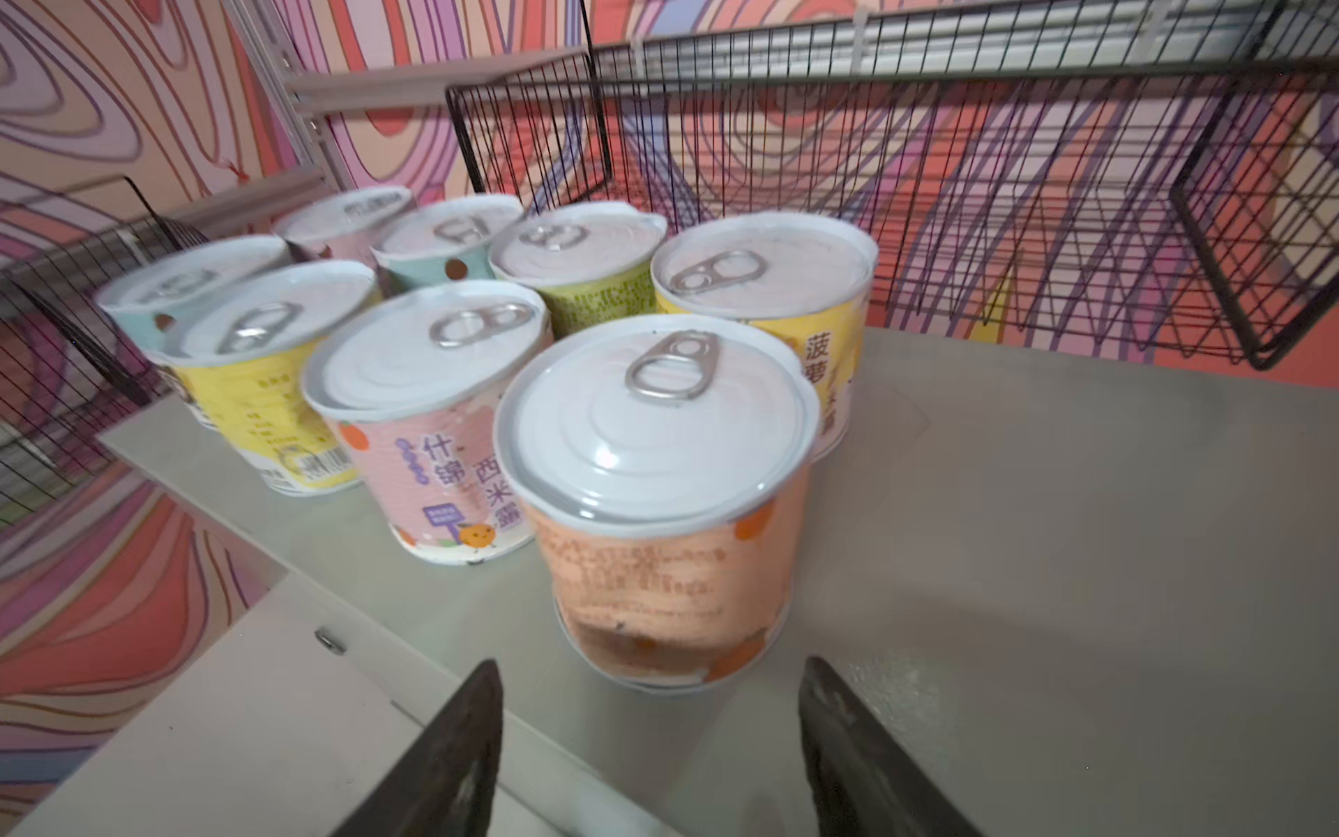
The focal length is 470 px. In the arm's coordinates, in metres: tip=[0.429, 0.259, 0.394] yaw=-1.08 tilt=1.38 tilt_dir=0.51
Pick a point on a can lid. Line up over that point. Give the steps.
Can lid: pixel (657, 425)
Spot straight below the gripper: (651, 746)
Error right in the image ~ 0.009 m
Error up in the image ~ 0.038 m
Image right, in the arm's axes = (cos(yaw), sin(yaw)) = (cos(-1.08), sin(-1.08)) = (0.471, -0.882)
Image up, in the arm's axes = (-sin(yaw), cos(yaw)) = (0.882, 0.471)
Move = error right * image right + error up * image up = 0.009 * (0.471, -0.882) + 0.038 * (0.882, 0.471) = (0.038, 0.010) m
Target = tip + move = (0.429, 0.259) + (0.038, 0.010) = (0.467, 0.269) m
Length of the move = sqrt(0.038**2 + 0.010**2) = 0.039 m
Lined up to begin with (within 0.02 m)? 0.039 >= 0.02, so no
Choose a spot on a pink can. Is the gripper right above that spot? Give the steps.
Pink can: pixel (406, 379)
Spot straight below the gripper: (651, 746)
Error right in the image ~ -0.063 m
Error up in the image ~ 0.070 m
Image right, in the arm's axes = (cos(yaw), sin(yaw)) = (cos(-1.08), sin(-1.08)) = (0.471, -0.882)
Image up, in the arm's axes = (-sin(yaw), cos(yaw)) = (0.882, 0.471)
Move = error right * image right + error up * image up = -0.063 * (0.471, -0.882) + 0.070 * (0.882, 0.471) = (0.032, 0.089) m
Target = tip + move = (0.429, 0.259) + (0.032, 0.089) = (0.461, 0.348) m
Length of the move = sqrt(0.032**2 + 0.089**2) = 0.095 m
Lined up (within 0.02 m)? 0.095 >= 0.02, so no
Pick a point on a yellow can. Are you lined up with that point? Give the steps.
Yellow can: pixel (239, 353)
Spot straight below the gripper: (651, 746)
Error right in the image ~ -0.127 m
Error up in the image ~ 0.093 m
Image right, in the arm's axes = (cos(yaw), sin(yaw)) = (cos(-1.08), sin(-1.08)) = (0.471, -0.882)
Image up, in the arm's axes = (-sin(yaw), cos(yaw)) = (0.882, 0.471)
Move = error right * image right + error up * image up = -0.127 * (0.471, -0.882) + 0.093 * (0.882, 0.471) = (0.022, 0.156) m
Target = tip + move = (0.429, 0.259) + (0.022, 0.156) = (0.451, 0.415) m
Length of the move = sqrt(0.022**2 + 0.156**2) = 0.158 m
Lined up (within 0.02 m)? 0.158 >= 0.02, so no
